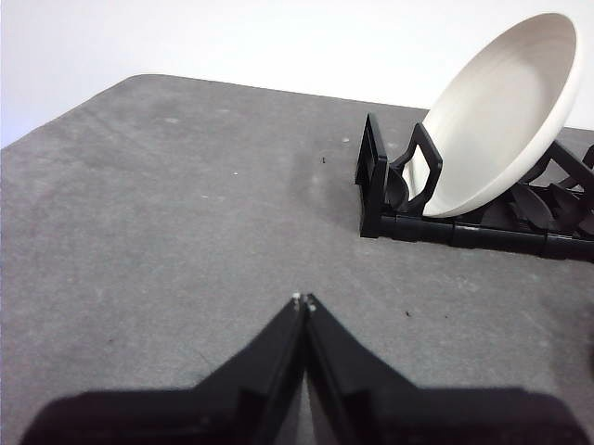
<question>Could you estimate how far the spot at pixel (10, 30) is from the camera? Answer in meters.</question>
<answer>about 0.731 m</answer>
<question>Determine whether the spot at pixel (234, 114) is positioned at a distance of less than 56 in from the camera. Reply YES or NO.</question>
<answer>YES</answer>
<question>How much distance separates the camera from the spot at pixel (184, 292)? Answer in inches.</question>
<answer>about 11.7 in</answer>
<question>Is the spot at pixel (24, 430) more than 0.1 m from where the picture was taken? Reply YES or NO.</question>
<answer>YES</answer>
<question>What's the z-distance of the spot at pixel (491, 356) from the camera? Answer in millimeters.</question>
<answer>about 278 mm</answer>
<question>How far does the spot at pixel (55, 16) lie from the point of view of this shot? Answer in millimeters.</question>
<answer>about 718 mm</answer>
